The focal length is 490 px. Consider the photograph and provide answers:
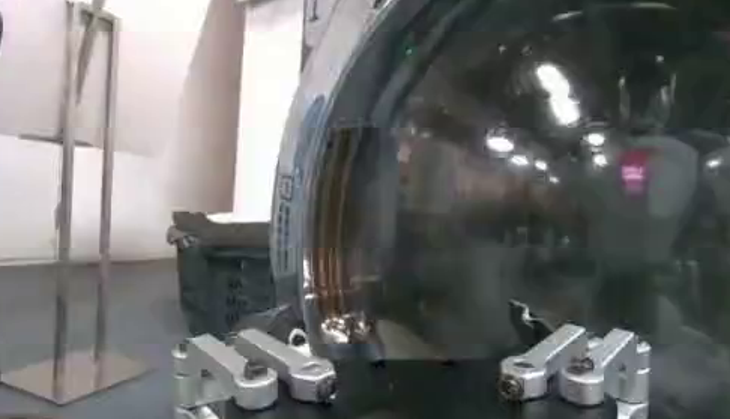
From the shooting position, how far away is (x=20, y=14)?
1.202 meters

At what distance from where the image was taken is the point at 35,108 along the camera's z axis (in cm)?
130.3

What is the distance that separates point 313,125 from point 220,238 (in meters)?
1.355

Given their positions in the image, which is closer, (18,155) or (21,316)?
(21,316)

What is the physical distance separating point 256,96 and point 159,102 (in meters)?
0.501

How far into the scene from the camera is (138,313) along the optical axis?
201.0 centimetres

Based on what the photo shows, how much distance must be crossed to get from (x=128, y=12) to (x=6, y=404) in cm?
108.8

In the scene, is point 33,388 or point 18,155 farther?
point 18,155

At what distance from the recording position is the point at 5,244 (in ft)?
8.609

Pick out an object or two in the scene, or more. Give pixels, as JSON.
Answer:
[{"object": "glass dome", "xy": [571, 137]}]

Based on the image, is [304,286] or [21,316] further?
[21,316]

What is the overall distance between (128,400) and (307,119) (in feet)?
3.913

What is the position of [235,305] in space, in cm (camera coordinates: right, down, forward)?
(-44.0, 32.5, 168.5)

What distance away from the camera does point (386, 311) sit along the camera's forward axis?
457 millimetres

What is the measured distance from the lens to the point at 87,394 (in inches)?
51.59

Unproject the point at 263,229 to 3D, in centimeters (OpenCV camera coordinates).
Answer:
(-37.4, 7.1, 182.8)

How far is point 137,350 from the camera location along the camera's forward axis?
1.617 m

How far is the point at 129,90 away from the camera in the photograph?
4.954 feet
